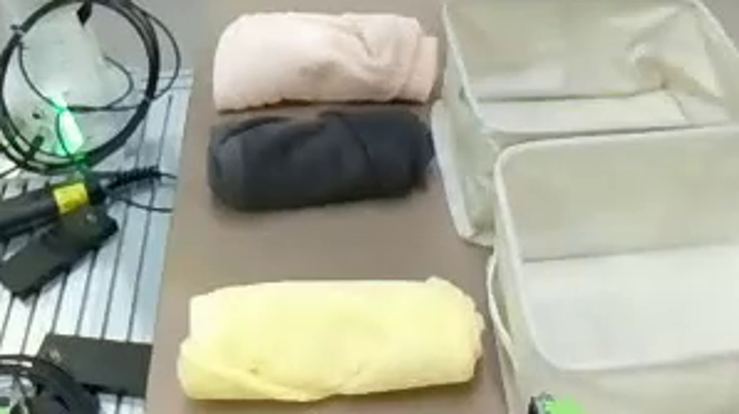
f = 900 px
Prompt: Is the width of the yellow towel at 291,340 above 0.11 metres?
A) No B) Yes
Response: A

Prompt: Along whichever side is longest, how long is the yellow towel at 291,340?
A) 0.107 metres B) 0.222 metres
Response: B

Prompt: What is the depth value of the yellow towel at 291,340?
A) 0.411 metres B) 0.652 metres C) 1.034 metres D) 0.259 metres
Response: B

